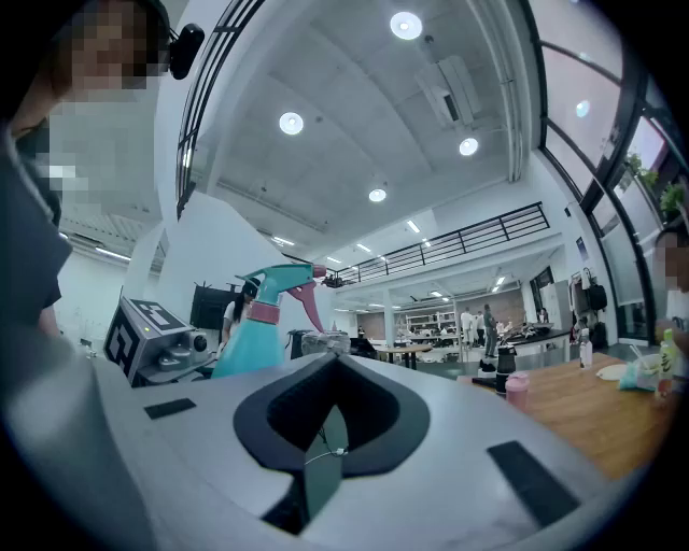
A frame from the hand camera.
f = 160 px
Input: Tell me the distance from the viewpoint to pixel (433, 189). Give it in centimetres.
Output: ~390.2 cm
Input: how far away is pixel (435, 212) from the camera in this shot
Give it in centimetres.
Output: ~409.0 cm
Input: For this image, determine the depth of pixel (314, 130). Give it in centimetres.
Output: ~272.1 cm
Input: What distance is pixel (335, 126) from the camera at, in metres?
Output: ~2.673 m
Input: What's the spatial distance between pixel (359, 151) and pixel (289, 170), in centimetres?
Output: ~172.5 cm
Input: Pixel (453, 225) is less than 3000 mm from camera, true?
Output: No
